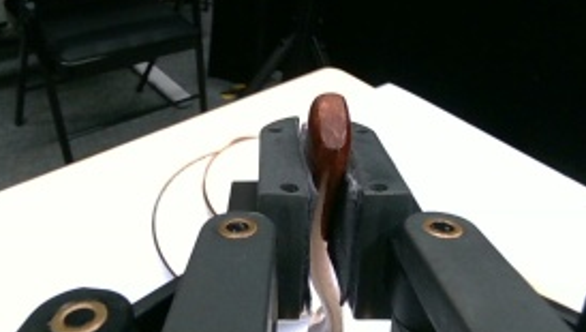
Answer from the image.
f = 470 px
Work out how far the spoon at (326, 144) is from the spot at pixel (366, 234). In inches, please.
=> 0.7
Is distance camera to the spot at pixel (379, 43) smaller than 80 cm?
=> No.
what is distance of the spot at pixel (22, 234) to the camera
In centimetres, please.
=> 38.6
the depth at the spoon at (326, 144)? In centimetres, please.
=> 8.9
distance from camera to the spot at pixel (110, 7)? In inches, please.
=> 47.1
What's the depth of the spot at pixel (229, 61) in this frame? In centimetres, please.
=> 165.9
